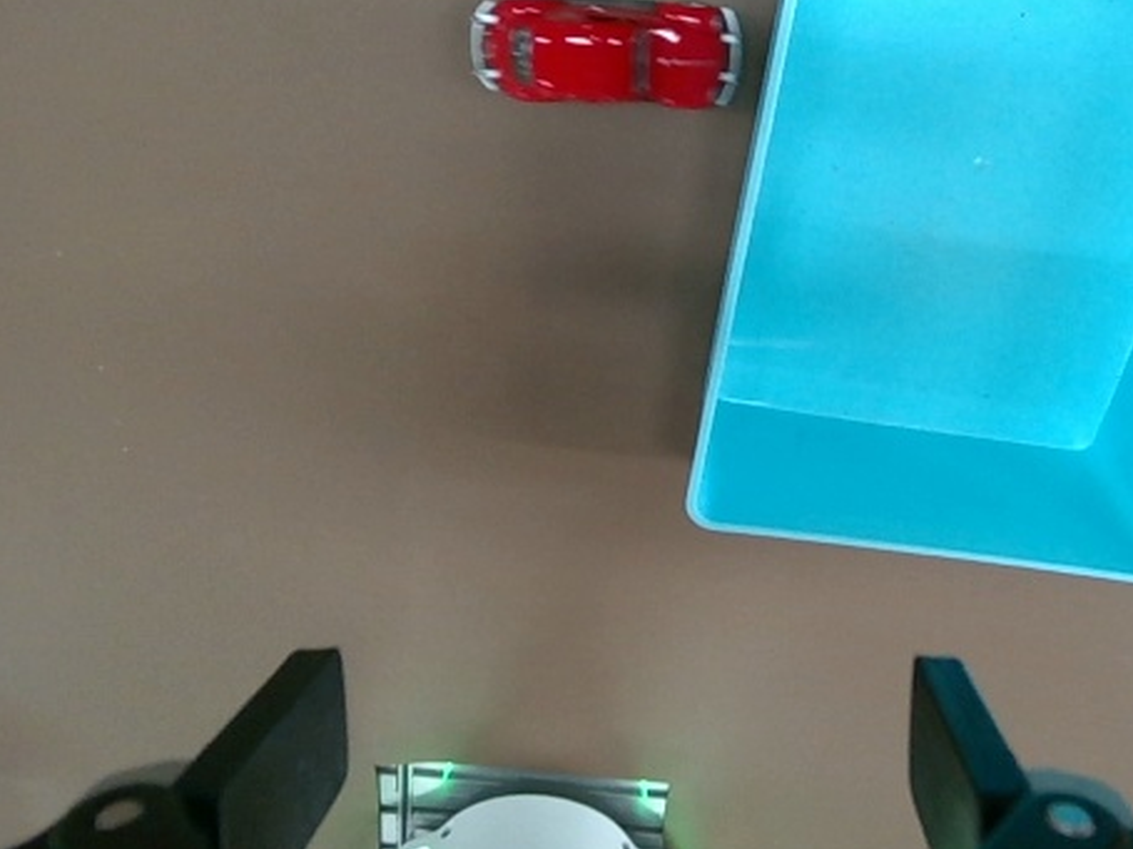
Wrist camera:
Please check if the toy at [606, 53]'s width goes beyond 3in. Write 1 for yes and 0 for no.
0
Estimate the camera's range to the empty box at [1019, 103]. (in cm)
45.4cm.
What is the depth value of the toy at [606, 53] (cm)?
40.7cm.
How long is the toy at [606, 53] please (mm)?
120mm.
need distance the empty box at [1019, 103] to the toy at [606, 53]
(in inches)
7.7in.
